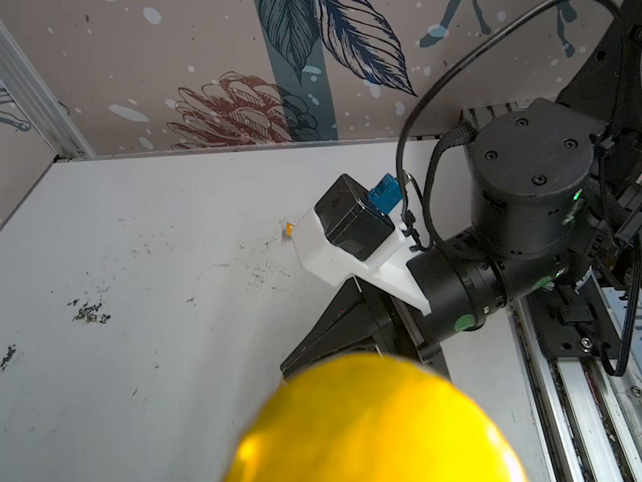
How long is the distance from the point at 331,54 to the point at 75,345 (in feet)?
1.61

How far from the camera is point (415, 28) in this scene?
519 millimetres

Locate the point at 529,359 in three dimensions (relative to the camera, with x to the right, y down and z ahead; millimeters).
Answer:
(212, 111, 376)

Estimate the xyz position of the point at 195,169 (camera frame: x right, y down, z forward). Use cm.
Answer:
(-20.2, -11.2, 63.0)

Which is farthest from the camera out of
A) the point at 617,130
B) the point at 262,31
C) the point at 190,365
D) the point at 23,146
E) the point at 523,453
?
the point at 23,146

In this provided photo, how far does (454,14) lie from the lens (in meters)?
0.50

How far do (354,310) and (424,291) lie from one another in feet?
0.15

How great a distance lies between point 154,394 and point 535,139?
0.41 meters

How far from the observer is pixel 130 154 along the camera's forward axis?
0.77 m

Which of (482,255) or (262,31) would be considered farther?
(262,31)

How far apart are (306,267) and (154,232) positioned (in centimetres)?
42.8

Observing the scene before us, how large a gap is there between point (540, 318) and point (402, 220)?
0.26m

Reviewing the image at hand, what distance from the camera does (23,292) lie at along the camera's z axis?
0.52 meters

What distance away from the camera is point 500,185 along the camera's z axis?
0.19 m

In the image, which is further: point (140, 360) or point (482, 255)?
point (140, 360)

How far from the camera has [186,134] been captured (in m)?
0.71

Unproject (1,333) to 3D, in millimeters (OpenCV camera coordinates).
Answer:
(-384, 103, 489)

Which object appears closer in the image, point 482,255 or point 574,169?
point 574,169

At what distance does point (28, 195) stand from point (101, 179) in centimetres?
14.5

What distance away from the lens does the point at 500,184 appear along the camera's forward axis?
0.19 metres

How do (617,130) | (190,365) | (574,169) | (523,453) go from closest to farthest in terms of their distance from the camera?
(574,169), (617,130), (523,453), (190,365)

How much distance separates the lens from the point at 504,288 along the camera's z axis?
24.2 cm

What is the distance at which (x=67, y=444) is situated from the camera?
0.40m
